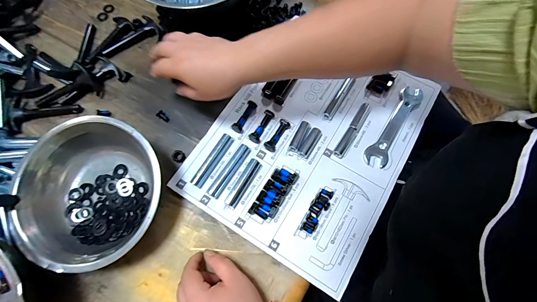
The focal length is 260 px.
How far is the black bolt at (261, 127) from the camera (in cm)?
41.0
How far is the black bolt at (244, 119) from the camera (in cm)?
41.0
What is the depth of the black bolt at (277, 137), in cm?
40.2
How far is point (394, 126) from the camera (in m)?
0.406
